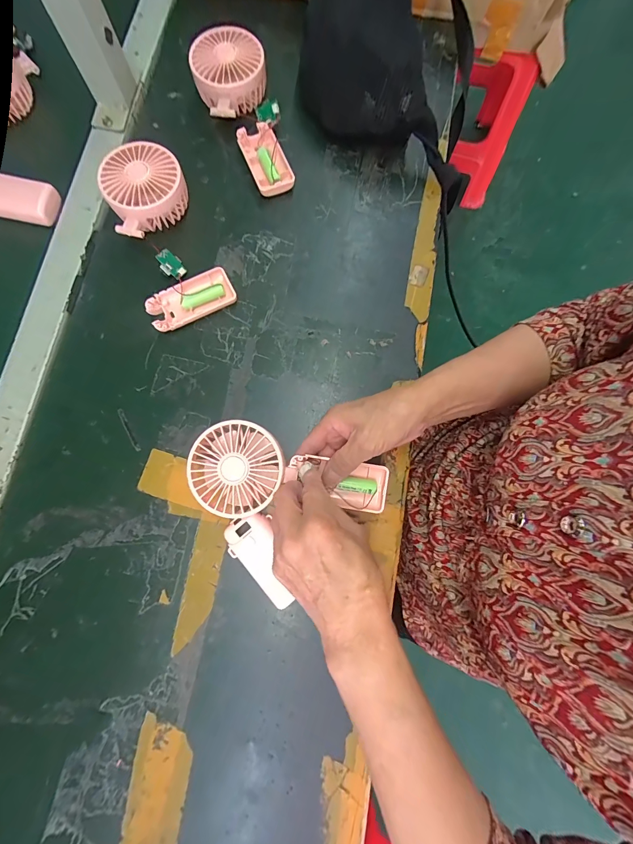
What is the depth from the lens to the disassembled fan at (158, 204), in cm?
36.9
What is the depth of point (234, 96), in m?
0.376
